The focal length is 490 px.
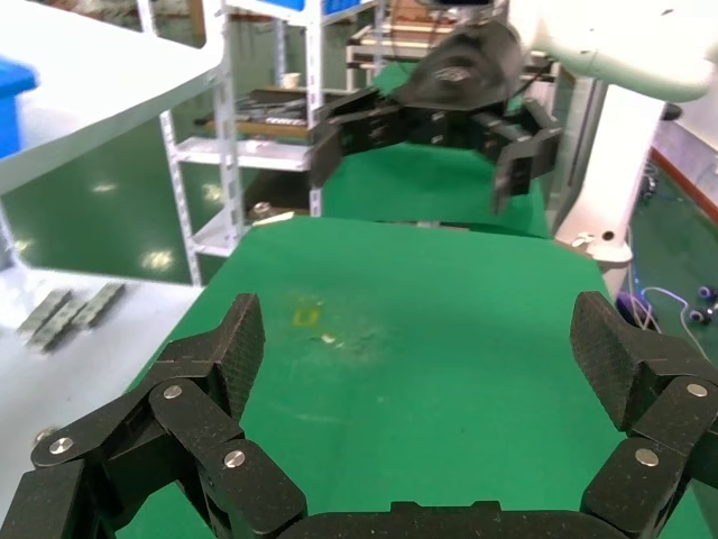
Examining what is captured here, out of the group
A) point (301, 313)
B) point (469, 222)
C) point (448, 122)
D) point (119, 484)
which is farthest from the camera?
point (469, 222)

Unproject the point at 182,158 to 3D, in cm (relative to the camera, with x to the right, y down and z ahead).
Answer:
(-57.0, -35.8, 160.8)

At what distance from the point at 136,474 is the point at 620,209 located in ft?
6.563

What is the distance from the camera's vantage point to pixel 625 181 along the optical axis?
1745 millimetres

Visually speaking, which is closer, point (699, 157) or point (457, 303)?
point (457, 303)

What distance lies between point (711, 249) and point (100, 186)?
3676mm

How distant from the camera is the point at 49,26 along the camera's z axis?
69.5cm

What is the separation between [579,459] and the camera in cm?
48.4

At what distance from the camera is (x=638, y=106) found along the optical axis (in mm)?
1610

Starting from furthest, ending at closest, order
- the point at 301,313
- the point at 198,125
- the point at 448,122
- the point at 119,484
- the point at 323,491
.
the point at 198,125, the point at 301,313, the point at 323,491, the point at 448,122, the point at 119,484

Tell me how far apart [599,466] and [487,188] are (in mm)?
1054

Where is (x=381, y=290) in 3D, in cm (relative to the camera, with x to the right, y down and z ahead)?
(3.5, 3.1, 73.0)

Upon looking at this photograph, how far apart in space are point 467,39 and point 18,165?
1.137ft

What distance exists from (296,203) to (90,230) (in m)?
1.108

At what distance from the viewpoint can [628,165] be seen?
1716mm

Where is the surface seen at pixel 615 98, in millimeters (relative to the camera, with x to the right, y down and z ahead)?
(884, -590, 1639)

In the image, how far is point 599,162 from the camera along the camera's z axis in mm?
1764

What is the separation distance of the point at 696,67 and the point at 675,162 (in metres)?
3.553

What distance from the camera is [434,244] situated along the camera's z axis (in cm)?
85.4

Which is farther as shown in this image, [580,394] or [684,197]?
[684,197]

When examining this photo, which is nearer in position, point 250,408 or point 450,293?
point 250,408

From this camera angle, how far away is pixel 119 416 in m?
0.104

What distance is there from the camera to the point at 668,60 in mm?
487
